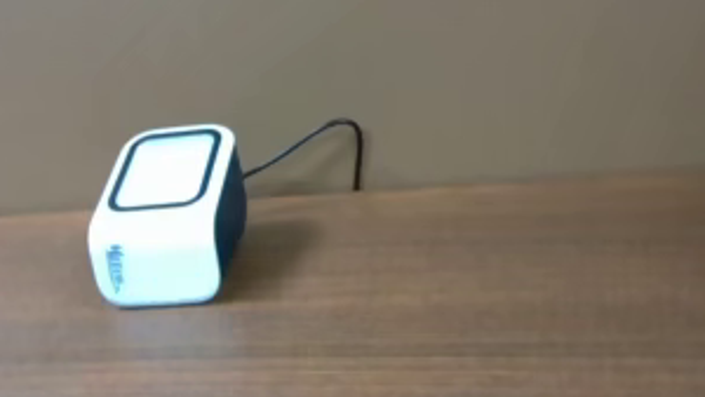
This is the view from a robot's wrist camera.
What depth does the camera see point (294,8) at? approx. 595 millimetres
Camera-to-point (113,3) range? approx. 620 millimetres
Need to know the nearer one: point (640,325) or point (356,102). point (640,325)
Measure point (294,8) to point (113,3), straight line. approx. 149 millimetres
